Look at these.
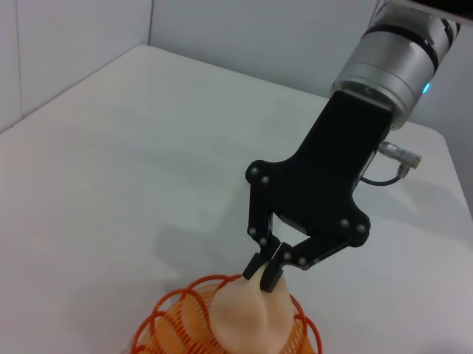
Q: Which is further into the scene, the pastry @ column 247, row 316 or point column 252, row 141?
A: point column 252, row 141
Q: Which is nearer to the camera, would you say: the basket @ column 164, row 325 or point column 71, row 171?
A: basket @ column 164, row 325
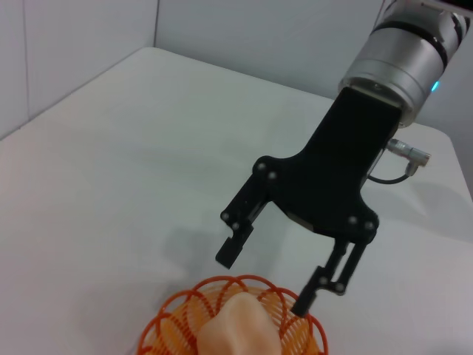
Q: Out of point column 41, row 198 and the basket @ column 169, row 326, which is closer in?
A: basket @ column 169, row 326
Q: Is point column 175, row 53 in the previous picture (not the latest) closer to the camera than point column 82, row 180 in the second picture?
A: nope
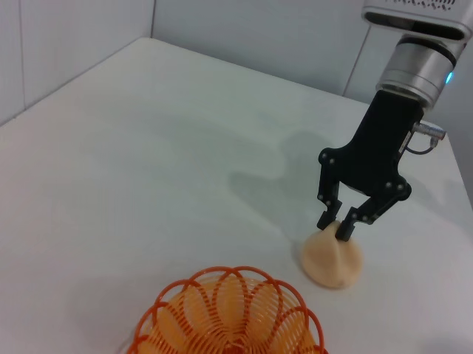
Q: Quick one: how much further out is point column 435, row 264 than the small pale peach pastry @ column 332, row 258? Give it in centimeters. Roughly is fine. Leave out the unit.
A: 7
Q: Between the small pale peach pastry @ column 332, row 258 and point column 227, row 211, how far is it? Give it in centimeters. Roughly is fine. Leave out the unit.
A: 12
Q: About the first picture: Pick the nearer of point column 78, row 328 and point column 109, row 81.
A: point column 78, row 328
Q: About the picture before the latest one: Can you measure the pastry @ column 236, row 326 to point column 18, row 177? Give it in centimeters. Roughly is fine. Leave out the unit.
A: 31
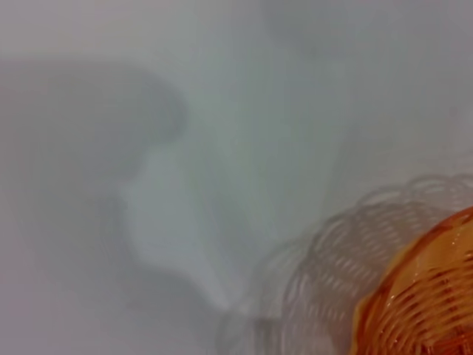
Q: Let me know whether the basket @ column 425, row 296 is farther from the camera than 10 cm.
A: yep
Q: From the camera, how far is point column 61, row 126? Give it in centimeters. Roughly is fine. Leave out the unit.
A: 19
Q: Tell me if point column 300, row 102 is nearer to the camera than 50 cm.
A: yep
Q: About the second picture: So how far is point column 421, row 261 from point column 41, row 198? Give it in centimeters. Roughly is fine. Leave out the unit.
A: 42
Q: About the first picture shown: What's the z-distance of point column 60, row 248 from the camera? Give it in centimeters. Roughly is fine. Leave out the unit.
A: 41
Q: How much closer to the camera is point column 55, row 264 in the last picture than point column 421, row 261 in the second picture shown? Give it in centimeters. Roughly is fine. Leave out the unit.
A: 32
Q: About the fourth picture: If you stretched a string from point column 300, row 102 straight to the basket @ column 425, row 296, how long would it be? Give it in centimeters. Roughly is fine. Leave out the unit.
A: 11
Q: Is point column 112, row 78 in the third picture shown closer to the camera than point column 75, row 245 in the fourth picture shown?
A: nope
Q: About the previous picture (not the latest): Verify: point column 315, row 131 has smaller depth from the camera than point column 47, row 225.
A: nope
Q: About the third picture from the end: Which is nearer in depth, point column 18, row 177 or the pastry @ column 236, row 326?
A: pastry @ column 236, row 326
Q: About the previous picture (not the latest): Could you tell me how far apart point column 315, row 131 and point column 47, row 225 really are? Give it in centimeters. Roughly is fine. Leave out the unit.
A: 43
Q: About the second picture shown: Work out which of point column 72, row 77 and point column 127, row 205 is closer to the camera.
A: point column 127, row 205
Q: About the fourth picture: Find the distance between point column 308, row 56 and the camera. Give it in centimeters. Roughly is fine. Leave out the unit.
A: 23
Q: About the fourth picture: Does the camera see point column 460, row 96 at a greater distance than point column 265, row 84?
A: yep
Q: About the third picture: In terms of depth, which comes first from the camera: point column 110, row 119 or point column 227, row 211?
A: point column 227, row 211
